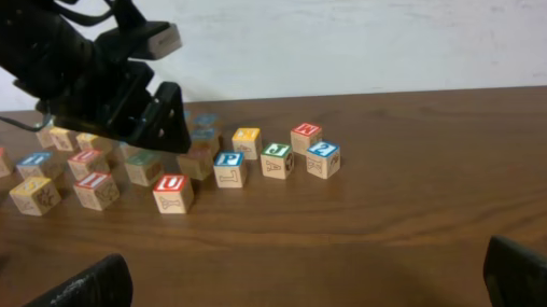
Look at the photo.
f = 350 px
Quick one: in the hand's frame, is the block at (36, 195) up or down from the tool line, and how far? 12.9 cm down
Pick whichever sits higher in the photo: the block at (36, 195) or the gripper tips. the block at (36, 195)
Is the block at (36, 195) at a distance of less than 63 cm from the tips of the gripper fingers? yes
